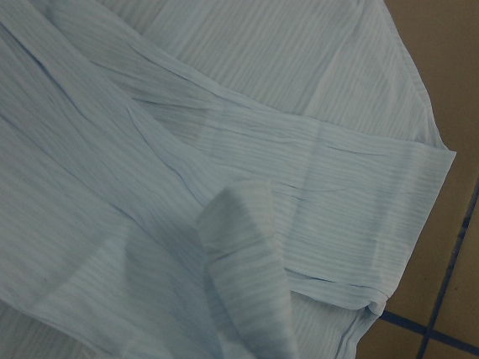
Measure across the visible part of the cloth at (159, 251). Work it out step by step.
Actual size ≈ 19.3 cm
Edges: (119, 356), (224, 87)
Size in the image = √((224 − 119)² + (356 − 87)²) = 289 px
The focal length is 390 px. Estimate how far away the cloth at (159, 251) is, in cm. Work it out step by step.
Depth = focal length × actual size / size in the image = 390 × 19.3 / 289 = 26.0 cm
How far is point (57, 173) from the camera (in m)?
0.23
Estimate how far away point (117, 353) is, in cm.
23.4
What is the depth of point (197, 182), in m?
0.27
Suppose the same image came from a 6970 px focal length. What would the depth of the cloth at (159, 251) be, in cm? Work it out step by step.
Depth = focal length × actual size / size in the image = 6970 × 19.3 / 289 = 465.5 cm
